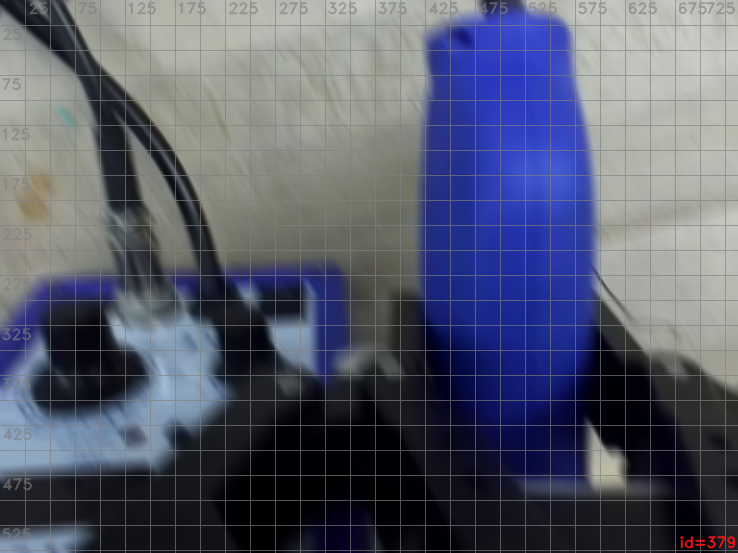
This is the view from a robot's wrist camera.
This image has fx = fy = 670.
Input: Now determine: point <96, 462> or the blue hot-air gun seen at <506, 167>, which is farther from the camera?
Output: That would be point <96, 462>.
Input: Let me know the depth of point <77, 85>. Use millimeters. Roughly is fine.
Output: I'd say 203 millimeters.
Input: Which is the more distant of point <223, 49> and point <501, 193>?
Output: Point <223, 49> is farther.
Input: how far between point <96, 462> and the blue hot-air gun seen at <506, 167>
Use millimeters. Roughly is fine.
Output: Around 106 millimeters, point to point.
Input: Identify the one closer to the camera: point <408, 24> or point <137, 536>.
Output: Going with point <137, 536>.
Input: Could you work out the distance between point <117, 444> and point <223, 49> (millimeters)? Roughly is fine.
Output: Somewhere around 118 millimeters.
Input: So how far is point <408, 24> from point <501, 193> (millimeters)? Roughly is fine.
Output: Approximately 101 millimeters.
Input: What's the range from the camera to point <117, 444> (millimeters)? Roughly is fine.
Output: 151 millimeters or so.
